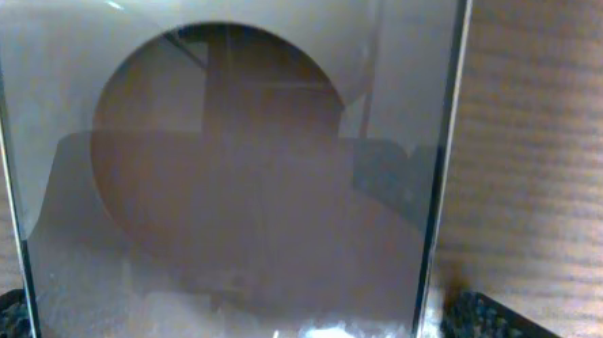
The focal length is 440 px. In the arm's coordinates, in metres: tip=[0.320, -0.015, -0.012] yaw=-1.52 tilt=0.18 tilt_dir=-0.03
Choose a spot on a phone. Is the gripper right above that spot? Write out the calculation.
Phone: pixel (224, 50)
Spot straight below the gripper: (243, 316)
Gap right in the image ≈ -0.003 m
Gap up in the image ≈ 0.055 m
Image right, in the arm's axes = (cos(yaw), sin(yaw)) = (cos(-1.52), sin(-1.52)) = (0.051, -0.999)
Image up, in the arm's axes = (-sin(yaw), cos(yaw)) = (0.999, 0.051)
Move = gap right × image right + gap up × image up = -0.003 × (0.051, -0.999) + 0.055 × (0.999, 0.051) = (0.055, 0.006) m
Target = tip + move = (0.320, -0.015) + (0.055, 0.006) = (0.375, -0.009) m
Length of the move = √(0.055² + 0.006²) = 0.055 m
Lined up (within 0.02 m)? 0.055 ≥ 0.02, so no
